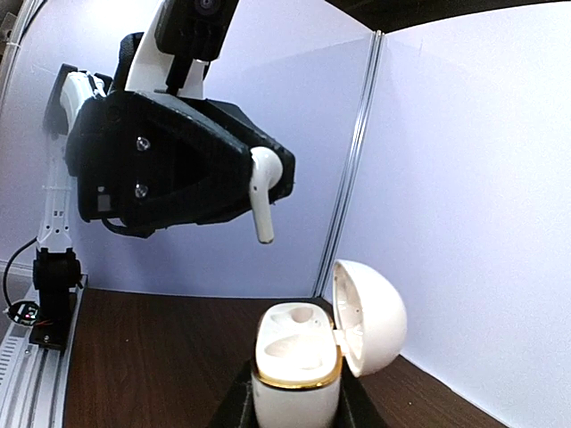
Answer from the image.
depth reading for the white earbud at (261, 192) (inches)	3.7
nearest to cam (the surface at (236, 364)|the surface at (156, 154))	surface at (156, 154)
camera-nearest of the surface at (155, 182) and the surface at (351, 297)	surface at (351, 297)
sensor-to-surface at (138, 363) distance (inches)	16.6
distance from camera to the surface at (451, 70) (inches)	26.4
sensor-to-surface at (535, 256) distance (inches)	18.1
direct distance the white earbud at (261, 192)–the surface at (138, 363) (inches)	19.1
